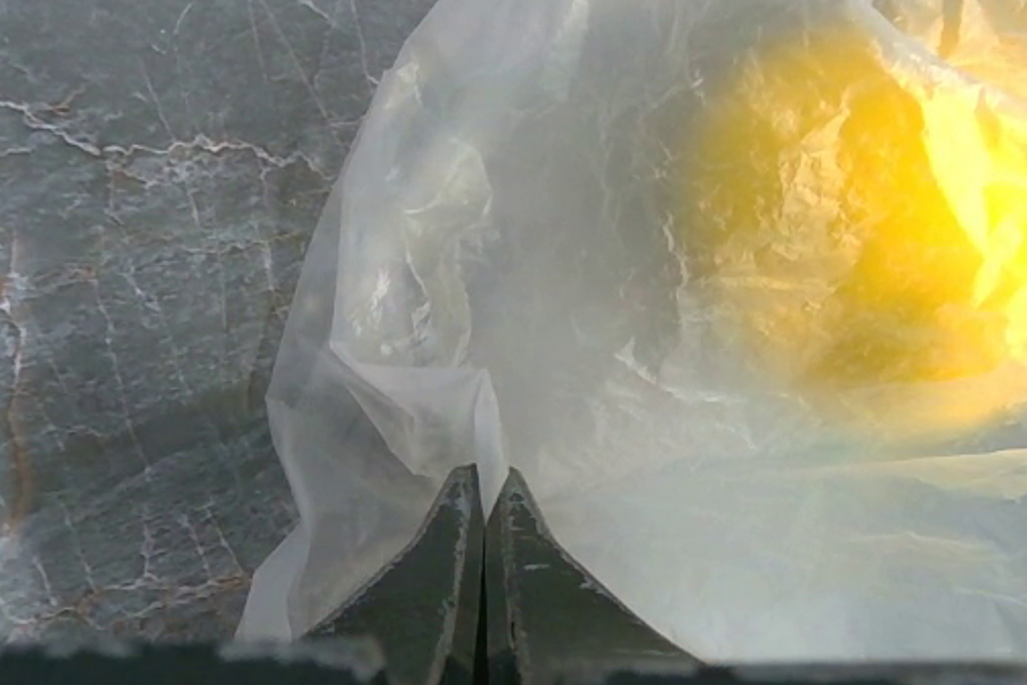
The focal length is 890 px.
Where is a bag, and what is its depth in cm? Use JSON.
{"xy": [830, 243], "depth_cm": 17.2}
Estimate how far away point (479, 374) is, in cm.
14.8
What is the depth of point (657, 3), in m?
0.154
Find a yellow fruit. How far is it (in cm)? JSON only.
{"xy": [907, 239], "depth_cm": 17.7}
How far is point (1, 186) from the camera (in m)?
0.124
